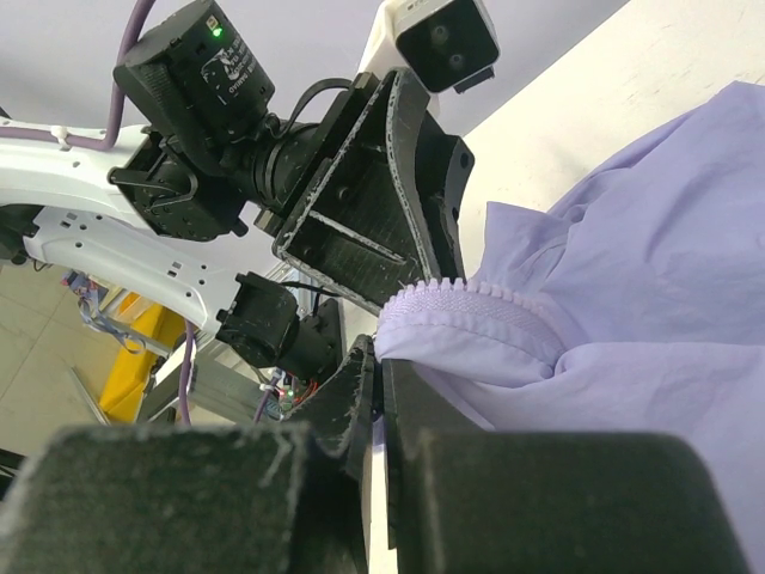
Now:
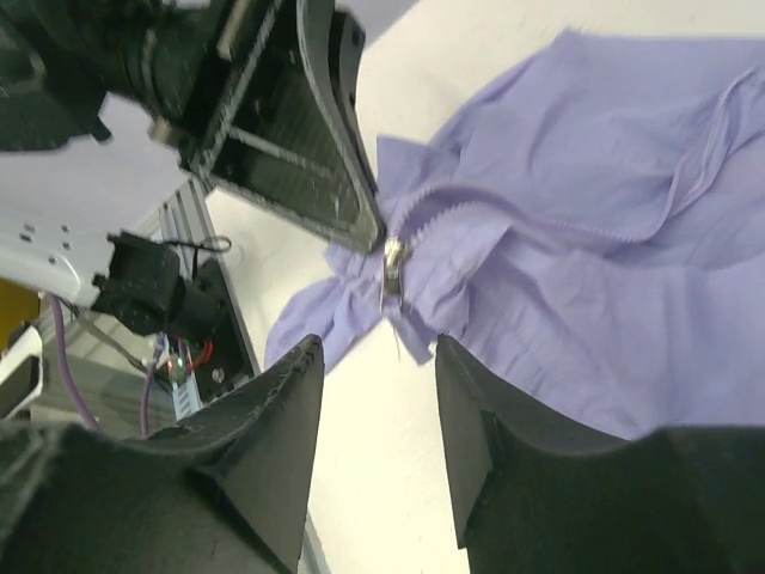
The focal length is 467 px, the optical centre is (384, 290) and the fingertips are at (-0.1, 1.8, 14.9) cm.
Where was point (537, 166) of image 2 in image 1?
[661, 255]
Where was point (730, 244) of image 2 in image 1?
out of view
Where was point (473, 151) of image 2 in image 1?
[585, 229]
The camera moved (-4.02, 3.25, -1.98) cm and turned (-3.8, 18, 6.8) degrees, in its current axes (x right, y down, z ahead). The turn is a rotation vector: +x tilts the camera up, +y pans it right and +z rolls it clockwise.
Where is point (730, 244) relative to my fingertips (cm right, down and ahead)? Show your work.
Same point in image 1: out of view, so can't triangulate
Depth: about 29.2 cm
Right of the camera: about 22.0 cm
Down from the camera: about -2.9 cm
From the fingertips = (right, down, depth) - fingertips = (22.0, -2.9, 29.2) - (-0.1, 1.8, 14.9) = (22.1, -4.7, 14.3) cm
Would the fingertips close on that exact spot? no
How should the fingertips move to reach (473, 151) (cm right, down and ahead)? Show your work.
Same point in image 1: (585, 229)
Lens distortion: small
Without the rotation = (585, 229) rotated by (3.8, -18, -6.8) degrees = (419, 189)
Parallax in x = 419 - 473 = -54 px
Pixels from centre = 419 - 384 = 35 px
Depth = (focal length * move right - pixels from centre * move ahead) / parallax = (467 * (-4.02) - 35 * (-1.98)) / (-54) = (-1877.34 - (-69.3)) / (-54) = -1808.04 / (-54) = 33.5 cm
Right of the camera = (x - centre x) * depth / focal length = (473 - 384) * 33.5 / 467 = 6.4 cm
Down from the camera = (y - centre y) * depth / focal length = (151 - 290) * 33.5 / 467 = -10.0 cm
From the fingertips = (right, down, depth) - fingertips = (6.4, -10.0, 33.5) - (-0.1, 1.8, 14.9) = (6.5, -11.8, 18.6) cm
Would the fingertips close on that exact spot? no
